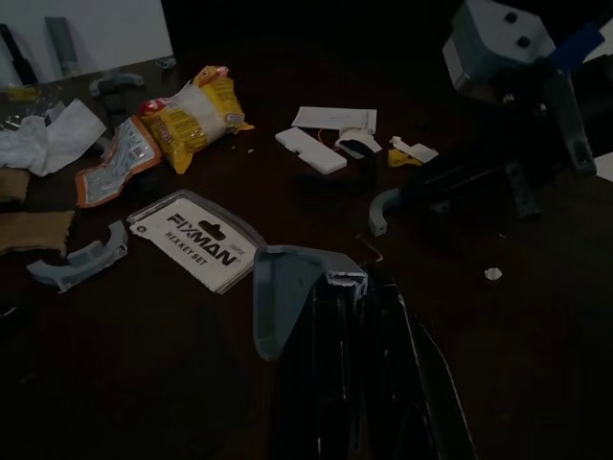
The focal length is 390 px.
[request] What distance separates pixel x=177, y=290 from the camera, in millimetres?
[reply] 249 millimetres
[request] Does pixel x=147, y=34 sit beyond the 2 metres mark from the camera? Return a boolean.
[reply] False
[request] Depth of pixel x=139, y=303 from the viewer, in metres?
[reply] 0.242 metres
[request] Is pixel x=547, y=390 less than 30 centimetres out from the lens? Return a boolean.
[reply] True
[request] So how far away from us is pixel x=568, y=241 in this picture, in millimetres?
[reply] 278 millimetres
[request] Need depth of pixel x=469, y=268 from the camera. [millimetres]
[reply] 258 millimetres
